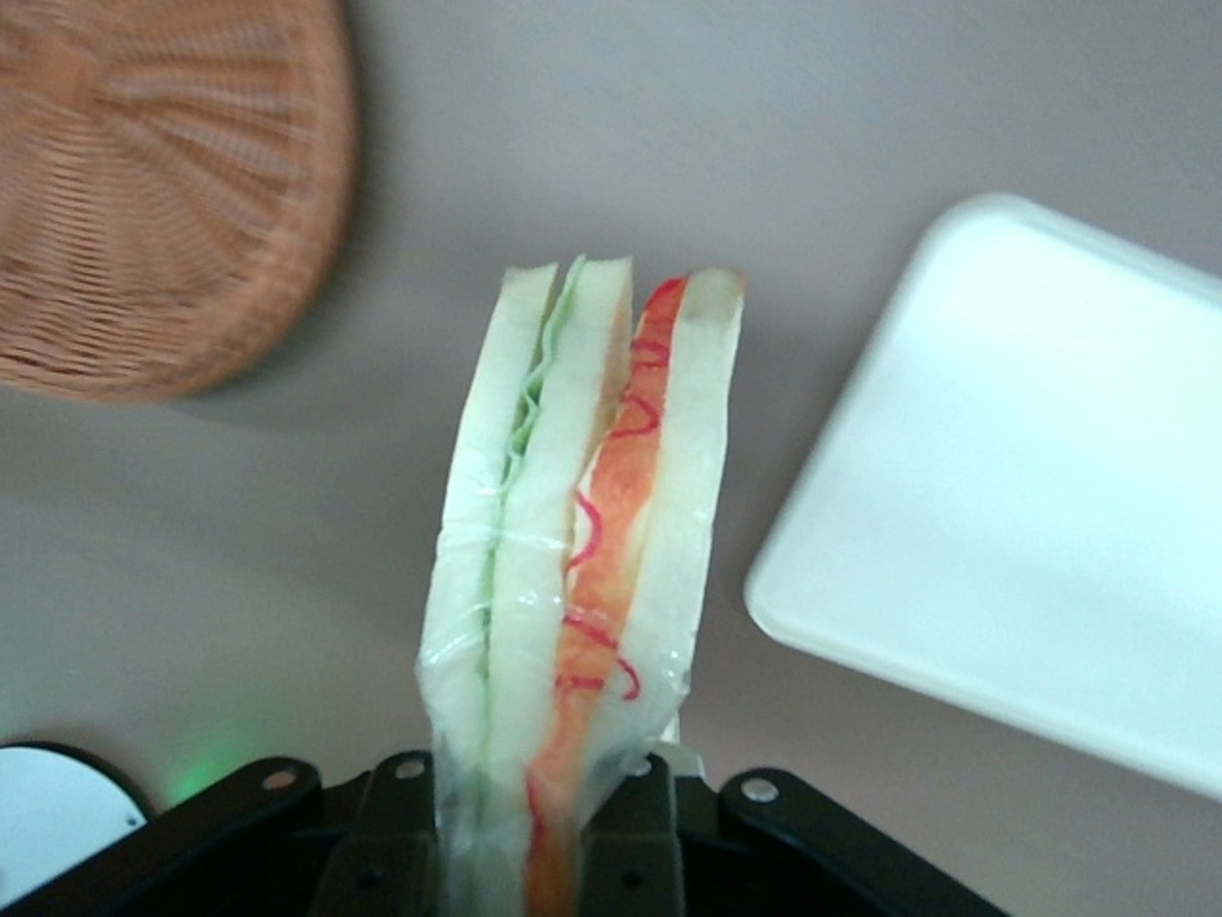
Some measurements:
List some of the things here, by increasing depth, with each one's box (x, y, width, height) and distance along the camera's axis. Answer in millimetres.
- brown wicker basket: [0, 0, 355, 401]; 360 mm
- white tray: [747, 197, 475, 602]; 409 mm

